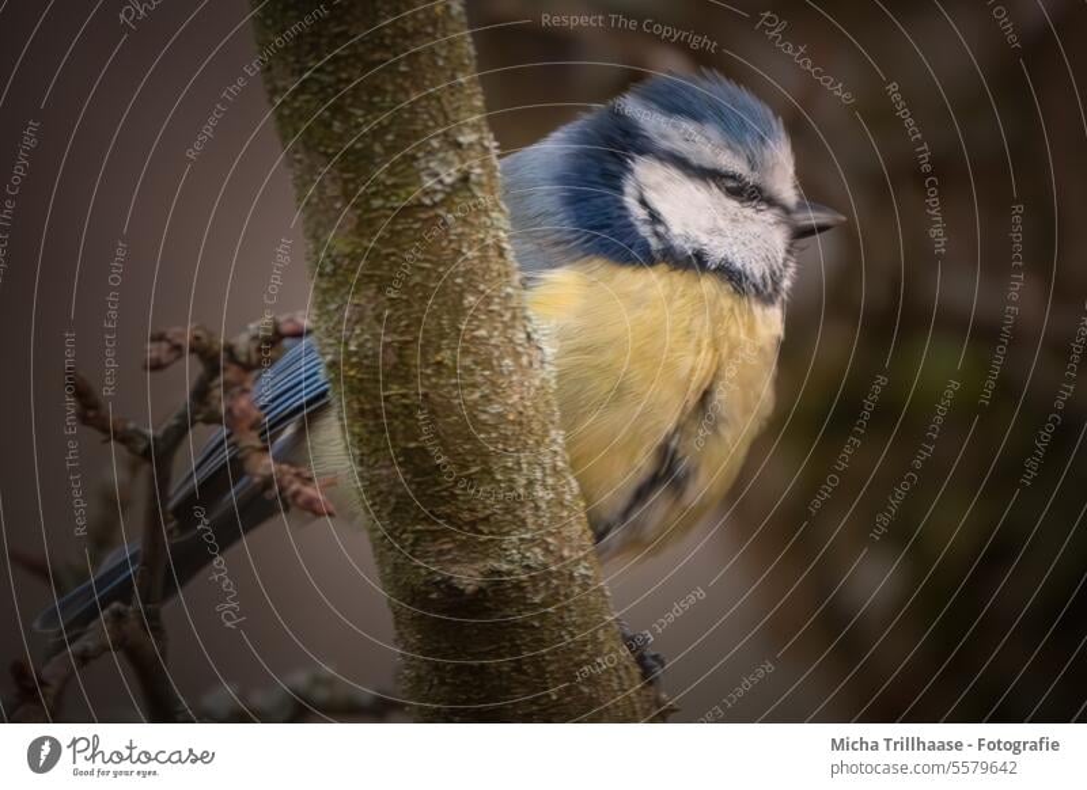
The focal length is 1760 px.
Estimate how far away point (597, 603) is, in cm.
18.9
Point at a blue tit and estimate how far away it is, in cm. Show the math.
Pixel: (608, 318)
Endpoints: (42, 627), (798, 193)
Size in pixels = √((798 − 42)² + (627 − 193)²) = 872 px
Actual size ≈ 10.8 cm
Depth = focal length × actual size / size in pixels = 1760 × 10.8 / 872 = 21.8 cm
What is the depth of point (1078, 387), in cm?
22.9
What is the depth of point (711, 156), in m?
0.219
